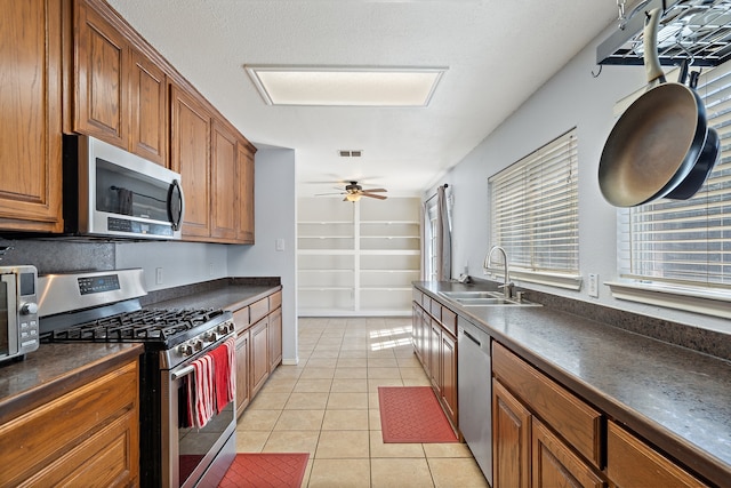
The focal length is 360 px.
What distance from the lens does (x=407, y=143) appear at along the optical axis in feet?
12.0

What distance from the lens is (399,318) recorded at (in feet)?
21.8

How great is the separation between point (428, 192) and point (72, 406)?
5878 mm

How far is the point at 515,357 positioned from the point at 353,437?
145 cm

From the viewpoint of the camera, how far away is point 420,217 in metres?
6.85

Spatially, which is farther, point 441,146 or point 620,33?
point 441,146

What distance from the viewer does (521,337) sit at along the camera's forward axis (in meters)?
1.49

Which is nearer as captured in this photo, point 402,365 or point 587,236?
point 587,236

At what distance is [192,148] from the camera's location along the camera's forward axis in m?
2.53

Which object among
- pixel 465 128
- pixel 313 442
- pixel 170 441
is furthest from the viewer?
pixel 465 128

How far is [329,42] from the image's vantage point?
1864mm

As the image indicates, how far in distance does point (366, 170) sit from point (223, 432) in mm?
3677

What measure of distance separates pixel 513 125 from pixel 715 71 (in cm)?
161

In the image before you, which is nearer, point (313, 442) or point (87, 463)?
point (87, 463)

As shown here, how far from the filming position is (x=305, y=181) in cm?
569

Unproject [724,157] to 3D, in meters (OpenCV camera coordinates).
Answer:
(1.22, -0.29, 1.21)

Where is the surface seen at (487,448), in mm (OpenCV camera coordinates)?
(621, 1044, 1829)

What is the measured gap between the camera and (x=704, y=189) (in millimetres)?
1273

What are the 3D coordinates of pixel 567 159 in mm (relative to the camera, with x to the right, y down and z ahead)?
(1217, -510, 2162)

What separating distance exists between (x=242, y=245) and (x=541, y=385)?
3.28 meters

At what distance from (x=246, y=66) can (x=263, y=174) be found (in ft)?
6.16

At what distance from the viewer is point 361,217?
6906 mm

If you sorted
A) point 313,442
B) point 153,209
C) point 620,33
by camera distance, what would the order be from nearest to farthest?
point 620,33 → point 153,209 → point 313,442
